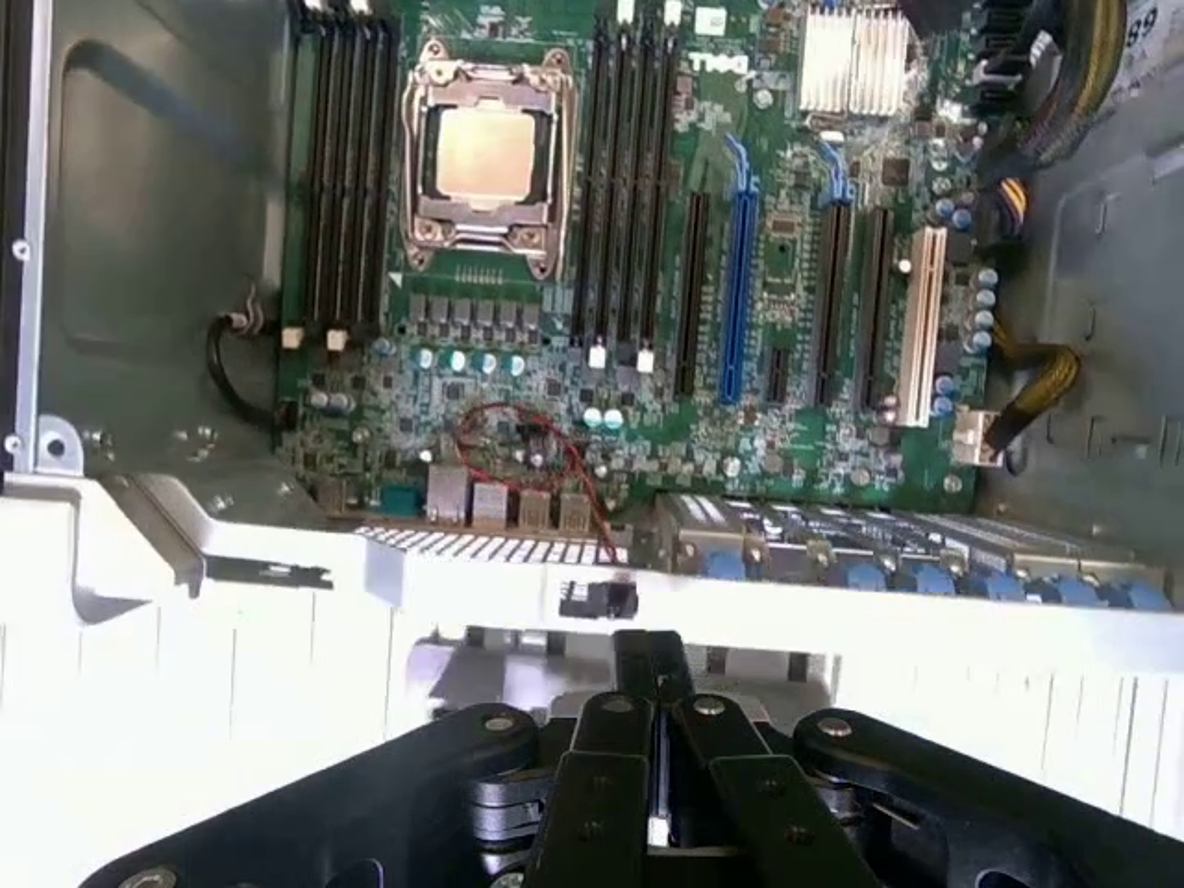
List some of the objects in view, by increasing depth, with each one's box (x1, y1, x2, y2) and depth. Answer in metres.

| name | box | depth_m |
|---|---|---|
| metal computer case | [4, 0, 1184, 672] | 0.246 |
| black cable | [205, 316, 276, 431] | 0.290 |
| silver heatsink | [799, 9, 910, 117] | 0.311 |
| green motherboard | [279, 0, 993, 518] | 0.326 |
| red wire | [453, 401, 620, 564] | 0.331 |

